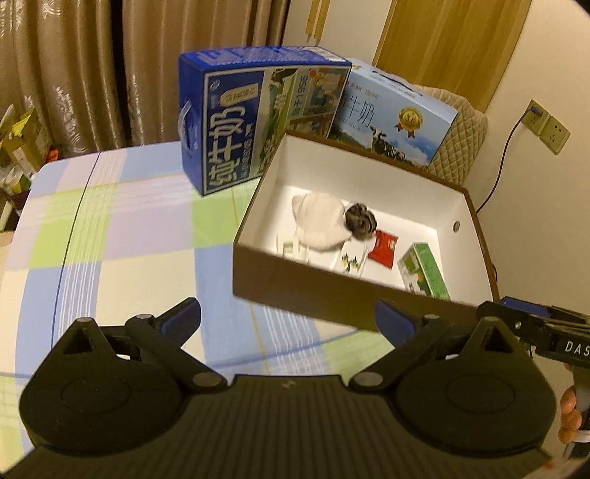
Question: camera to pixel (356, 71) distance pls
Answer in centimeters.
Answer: 46 cm

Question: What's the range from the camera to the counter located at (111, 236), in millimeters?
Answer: 365 mm

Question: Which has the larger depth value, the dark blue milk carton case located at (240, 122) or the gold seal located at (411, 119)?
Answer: the gold seal

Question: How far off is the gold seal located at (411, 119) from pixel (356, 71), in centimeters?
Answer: 14 cm

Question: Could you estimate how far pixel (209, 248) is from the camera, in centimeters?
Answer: 39 cm

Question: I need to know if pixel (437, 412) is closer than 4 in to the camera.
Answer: yes

